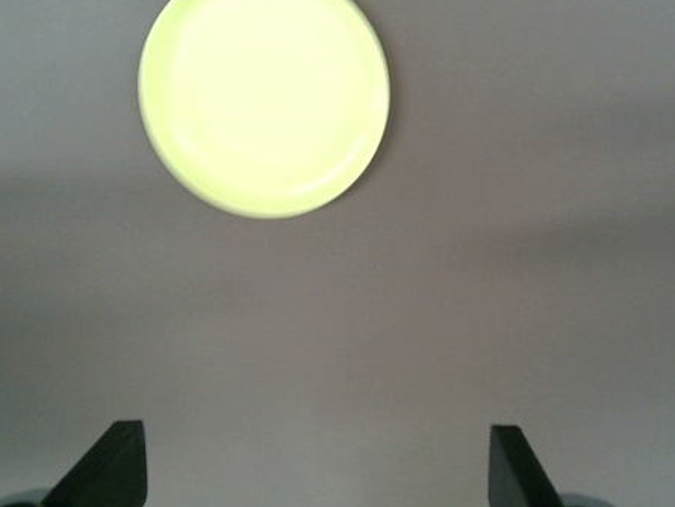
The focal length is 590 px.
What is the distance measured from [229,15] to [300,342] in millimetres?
274

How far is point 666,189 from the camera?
44.0 centimetres

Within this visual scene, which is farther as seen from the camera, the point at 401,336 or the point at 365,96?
the point at 401,336

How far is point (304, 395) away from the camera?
0.540 metres

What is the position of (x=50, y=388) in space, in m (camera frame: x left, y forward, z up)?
(0.268, 0.564, -0.126)

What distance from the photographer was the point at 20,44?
44.9 centimetres

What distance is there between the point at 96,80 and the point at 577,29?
1.192 ft

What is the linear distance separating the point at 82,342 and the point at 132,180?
0.542 ft

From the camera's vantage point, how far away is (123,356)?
1.782 ft

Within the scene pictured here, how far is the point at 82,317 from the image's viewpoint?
532mm

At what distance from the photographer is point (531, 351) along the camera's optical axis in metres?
0.501

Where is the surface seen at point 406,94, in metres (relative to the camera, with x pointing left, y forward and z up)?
(-0.052, 0.435, 0.120)

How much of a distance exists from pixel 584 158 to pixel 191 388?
394 millimetres

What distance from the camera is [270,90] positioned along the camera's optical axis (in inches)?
17.28

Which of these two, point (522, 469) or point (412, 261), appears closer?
point (522, 469)

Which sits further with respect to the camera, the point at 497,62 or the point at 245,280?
the point at 245,280

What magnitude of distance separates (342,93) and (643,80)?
22.2 cm

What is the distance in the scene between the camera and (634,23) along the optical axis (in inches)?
15.74

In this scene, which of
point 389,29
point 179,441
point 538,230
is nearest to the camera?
point 389,29

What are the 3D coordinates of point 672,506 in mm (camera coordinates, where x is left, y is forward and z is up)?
(-316, 545, -238)

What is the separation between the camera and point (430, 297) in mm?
492

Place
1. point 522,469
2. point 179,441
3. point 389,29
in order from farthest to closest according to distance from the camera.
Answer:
1. point 179,441
2. point 389,29
3. point 522,469

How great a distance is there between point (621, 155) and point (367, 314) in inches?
9.43
